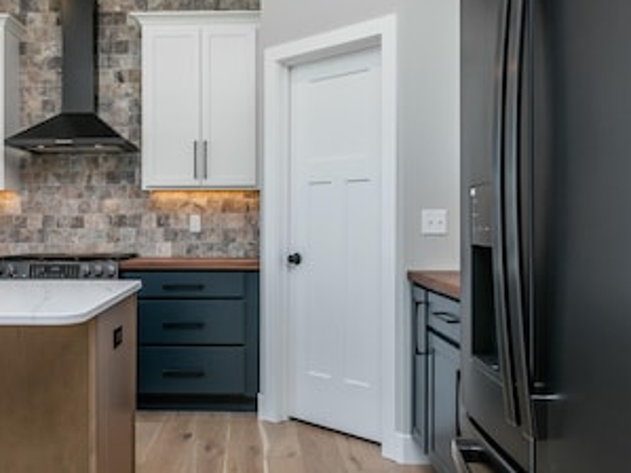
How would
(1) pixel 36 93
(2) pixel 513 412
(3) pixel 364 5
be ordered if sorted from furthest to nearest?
(1) pixel 36 93
(3) pixel 364 5
(2) pixel 513 412

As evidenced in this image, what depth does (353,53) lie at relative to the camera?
360cm

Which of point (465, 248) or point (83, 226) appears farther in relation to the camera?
point (83, 226)

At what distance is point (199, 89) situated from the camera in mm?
4188

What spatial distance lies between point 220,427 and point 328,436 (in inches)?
23.8

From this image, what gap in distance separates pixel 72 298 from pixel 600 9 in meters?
1.65

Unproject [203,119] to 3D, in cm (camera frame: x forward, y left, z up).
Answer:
(420, 74, 76)

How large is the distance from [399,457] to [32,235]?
2886mm

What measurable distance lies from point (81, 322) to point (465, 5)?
1.26m

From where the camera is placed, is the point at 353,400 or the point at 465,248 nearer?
the point at 465,248

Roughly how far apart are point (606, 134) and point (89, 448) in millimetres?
1725

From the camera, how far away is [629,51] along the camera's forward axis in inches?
27.5

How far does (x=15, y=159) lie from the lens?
4.37 metres

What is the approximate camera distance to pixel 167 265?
395cm

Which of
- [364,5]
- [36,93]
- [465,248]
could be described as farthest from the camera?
[36,93]

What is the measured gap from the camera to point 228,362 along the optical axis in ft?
13.1

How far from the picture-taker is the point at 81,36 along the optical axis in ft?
14.1

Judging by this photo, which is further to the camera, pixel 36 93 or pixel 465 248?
pixel 36 93

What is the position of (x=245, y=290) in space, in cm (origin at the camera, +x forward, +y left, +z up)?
(399, 44, -32)

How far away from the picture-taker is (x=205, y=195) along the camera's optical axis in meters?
4.53

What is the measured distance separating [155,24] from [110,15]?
56 centimetres

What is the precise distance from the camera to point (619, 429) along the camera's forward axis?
28.9 inches

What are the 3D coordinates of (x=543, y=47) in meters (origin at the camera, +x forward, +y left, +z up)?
(0.88, -0.28, 0.24)
